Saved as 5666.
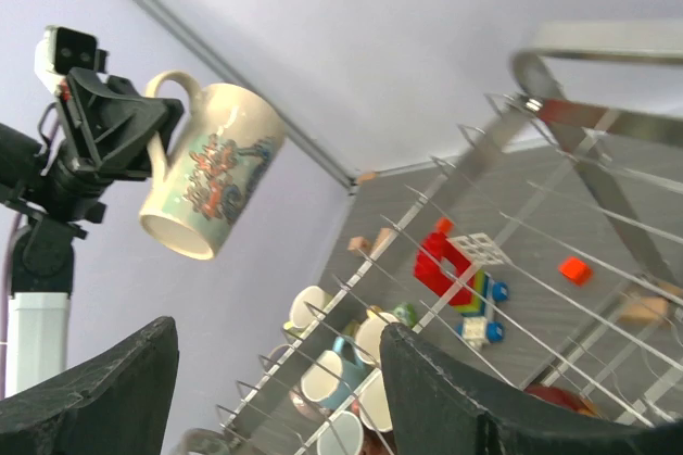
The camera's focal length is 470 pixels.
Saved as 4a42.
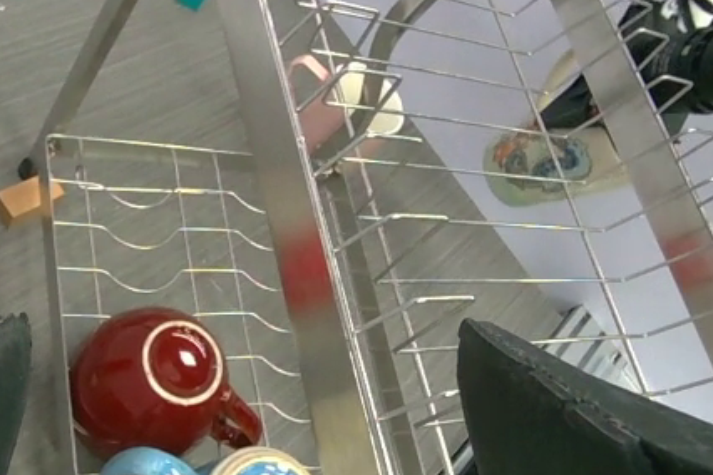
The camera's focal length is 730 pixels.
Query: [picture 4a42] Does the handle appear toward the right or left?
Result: left
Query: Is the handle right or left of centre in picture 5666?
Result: left
